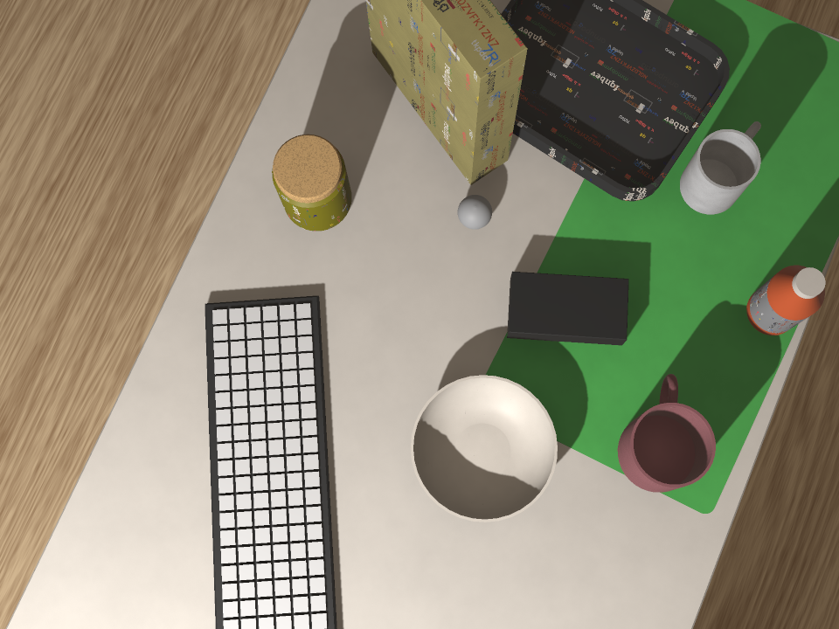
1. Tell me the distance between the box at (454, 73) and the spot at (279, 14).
1.22 m
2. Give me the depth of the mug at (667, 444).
1.33 m
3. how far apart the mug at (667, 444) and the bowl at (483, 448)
0.20 m
